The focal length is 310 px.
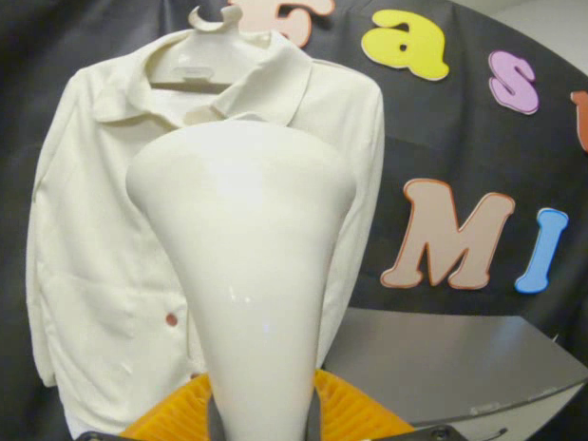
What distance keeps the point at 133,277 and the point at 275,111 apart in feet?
0.847

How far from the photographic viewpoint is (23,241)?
426mm

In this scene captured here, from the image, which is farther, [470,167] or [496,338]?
[470,167]

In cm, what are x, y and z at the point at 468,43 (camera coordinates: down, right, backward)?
(-58.0, 50.6, -60.7)

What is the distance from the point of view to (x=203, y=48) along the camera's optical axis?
29.7cm

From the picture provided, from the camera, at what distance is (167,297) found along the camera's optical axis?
31.0 centimetres

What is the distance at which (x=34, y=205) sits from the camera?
12.17 inches

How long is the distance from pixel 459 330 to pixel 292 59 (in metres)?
0.614

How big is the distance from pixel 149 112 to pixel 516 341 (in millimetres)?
790

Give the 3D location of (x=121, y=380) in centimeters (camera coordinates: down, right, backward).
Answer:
(24.5, -22.9, -30.7)

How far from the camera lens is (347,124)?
0.304 meters

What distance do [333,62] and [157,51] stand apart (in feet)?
1.533

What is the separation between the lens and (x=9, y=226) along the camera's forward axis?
394mm

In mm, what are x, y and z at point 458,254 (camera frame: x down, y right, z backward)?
(93, 425, -704)

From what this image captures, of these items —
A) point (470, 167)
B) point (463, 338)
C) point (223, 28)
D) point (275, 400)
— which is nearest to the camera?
point (275, 400)

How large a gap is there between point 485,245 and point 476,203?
0.439 feet

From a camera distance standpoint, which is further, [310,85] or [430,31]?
[430,31]

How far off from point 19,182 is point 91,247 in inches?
13.07

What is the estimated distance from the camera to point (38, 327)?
32.1cm

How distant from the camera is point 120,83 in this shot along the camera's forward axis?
11.37 inches

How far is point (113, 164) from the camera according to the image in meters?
0.295

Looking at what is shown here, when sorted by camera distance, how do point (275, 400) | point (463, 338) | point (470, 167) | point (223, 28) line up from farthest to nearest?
point (470, 167) > point (463, 338) > point (223, 28) > point (275, 400)

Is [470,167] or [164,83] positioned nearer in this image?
[164,83]
